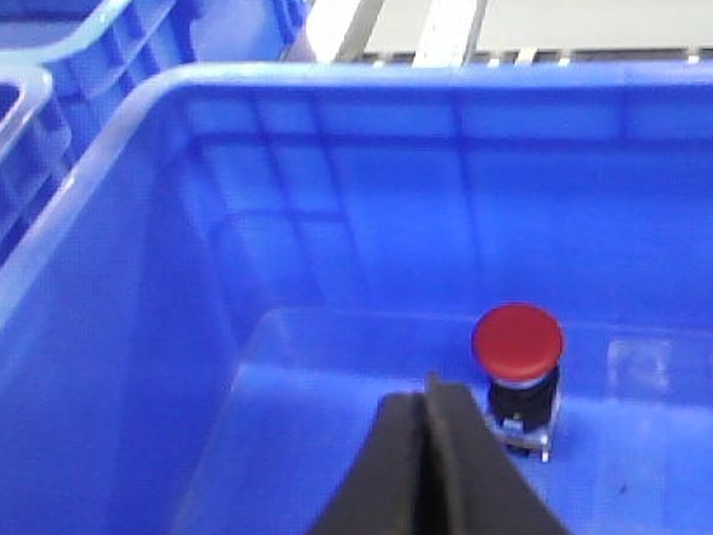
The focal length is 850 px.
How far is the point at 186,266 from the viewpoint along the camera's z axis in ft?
1.346

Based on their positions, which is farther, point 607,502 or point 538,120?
point 607,502

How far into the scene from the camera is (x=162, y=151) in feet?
1.256

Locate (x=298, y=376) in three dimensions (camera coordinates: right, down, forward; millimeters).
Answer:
(-30, 57, 453)

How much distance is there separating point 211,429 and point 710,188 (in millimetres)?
265

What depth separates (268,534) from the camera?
15.64 inches

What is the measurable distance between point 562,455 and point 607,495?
1.06 inches

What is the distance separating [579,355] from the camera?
426 mm

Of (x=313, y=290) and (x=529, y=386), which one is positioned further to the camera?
(x=313, y=290)

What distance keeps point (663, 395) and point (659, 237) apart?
80 mm

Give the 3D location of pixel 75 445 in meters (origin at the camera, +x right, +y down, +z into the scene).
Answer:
(-0.104, 0.066, 0.334)

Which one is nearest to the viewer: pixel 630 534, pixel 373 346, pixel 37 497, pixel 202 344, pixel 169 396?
pixel 37 497

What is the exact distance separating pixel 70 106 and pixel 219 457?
7.37 inches

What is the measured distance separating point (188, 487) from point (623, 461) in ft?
0.667

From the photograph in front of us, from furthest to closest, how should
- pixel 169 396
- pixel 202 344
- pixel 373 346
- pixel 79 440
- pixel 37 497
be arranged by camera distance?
pixel 373 346, pixel 202 344, pixel 169 396, pixel 79 440, pixel 37 497

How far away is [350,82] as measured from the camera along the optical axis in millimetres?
358

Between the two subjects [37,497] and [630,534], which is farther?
[630,534]

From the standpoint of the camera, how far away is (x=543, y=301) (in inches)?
16.94

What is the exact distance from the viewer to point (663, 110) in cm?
32.7

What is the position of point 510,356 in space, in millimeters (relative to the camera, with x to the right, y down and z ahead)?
(64, 37, 350)

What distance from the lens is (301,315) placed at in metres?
0.479

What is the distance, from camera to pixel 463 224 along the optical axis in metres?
0.402

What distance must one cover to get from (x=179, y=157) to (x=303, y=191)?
0.059 m
